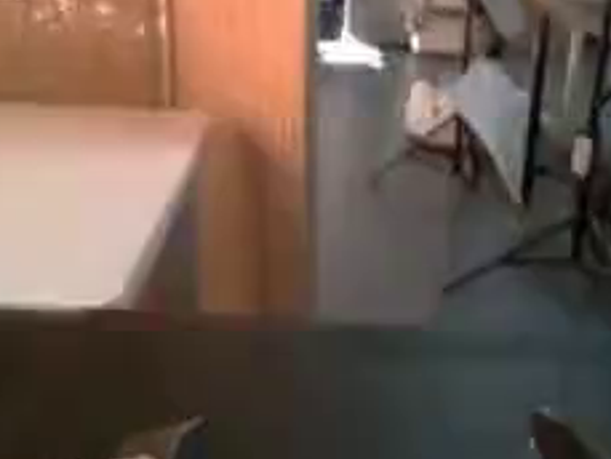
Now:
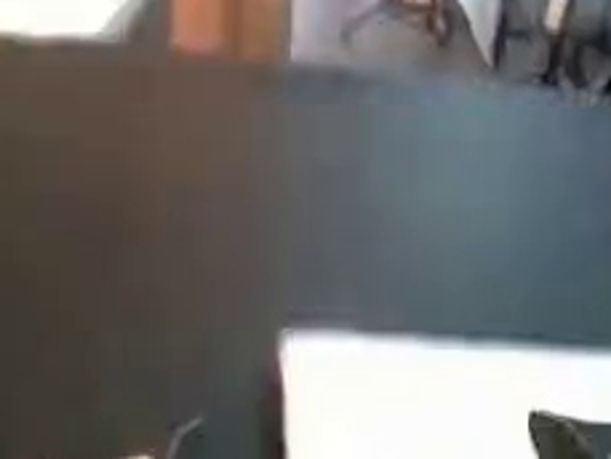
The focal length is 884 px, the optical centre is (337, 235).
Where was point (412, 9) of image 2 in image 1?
[438, 152]
